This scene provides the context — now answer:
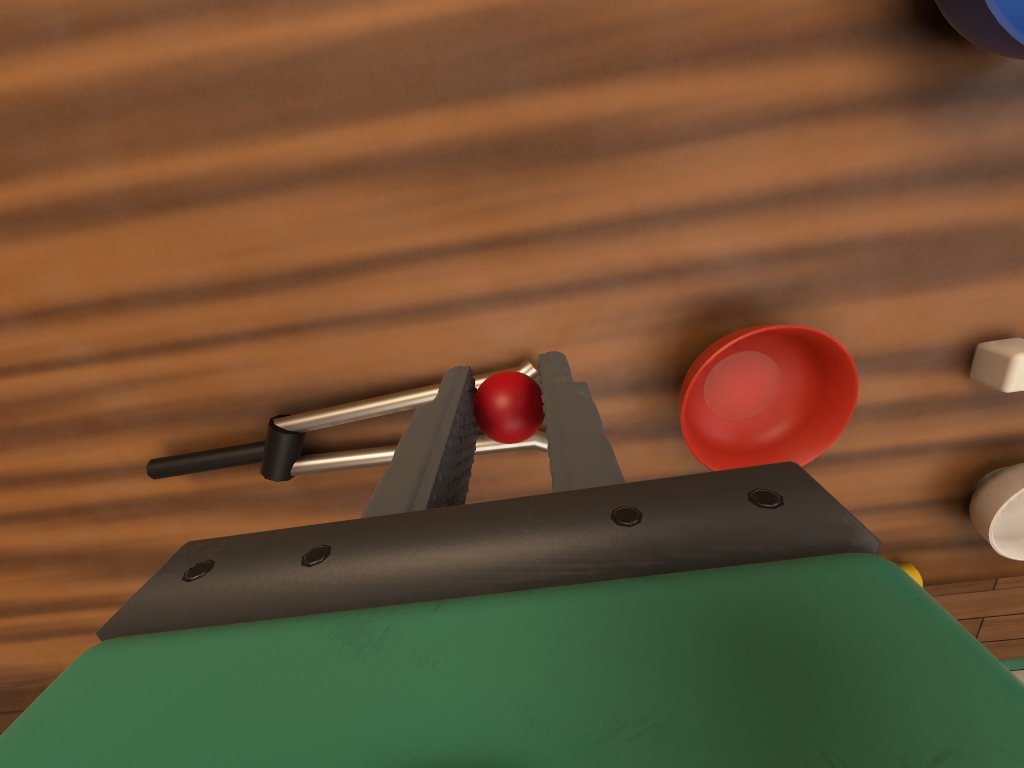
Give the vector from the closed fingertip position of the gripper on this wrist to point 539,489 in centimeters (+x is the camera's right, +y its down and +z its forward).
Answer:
(2.5, 9.1, 19.0)

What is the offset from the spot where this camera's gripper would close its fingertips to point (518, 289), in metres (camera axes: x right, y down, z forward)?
(0.006, -0.068, 0.123)

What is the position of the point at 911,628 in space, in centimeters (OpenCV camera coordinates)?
(4.0, 2.5, 4.4)

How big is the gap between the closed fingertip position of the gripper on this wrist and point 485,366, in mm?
148

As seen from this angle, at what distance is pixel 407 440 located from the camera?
4.97 inches

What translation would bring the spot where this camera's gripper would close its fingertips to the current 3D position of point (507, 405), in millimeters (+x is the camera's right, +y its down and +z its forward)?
(0, 8, -26)

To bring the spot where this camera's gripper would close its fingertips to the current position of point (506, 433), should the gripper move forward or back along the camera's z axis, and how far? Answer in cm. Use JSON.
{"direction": "back", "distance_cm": 2.3}

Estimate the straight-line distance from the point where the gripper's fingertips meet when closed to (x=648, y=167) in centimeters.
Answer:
18.8

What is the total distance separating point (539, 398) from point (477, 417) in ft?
0.08

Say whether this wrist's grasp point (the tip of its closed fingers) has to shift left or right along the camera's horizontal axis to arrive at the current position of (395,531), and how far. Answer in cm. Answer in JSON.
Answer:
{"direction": "left", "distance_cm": 1.8}

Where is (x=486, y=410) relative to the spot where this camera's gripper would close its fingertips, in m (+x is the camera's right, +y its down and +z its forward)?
(-0.008, 0.010, -0.023)

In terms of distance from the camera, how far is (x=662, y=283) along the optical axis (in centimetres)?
30.5

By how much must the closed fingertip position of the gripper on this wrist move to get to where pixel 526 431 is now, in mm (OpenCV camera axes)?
(7, 18, -21)

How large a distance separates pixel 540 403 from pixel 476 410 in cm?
2.5

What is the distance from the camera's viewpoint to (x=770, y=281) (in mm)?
303

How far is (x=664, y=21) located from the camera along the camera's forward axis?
0.811 ft

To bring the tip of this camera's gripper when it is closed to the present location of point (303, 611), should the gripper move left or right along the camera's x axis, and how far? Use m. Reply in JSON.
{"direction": "left", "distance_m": 0.028}

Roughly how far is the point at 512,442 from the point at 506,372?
0.090 ft

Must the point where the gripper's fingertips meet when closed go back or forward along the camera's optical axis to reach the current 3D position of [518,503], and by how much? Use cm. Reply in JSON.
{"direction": "back", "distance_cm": 11.2}

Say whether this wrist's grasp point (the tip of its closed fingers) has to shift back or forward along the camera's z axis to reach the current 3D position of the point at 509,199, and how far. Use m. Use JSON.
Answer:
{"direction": "forward", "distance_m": 0.100}
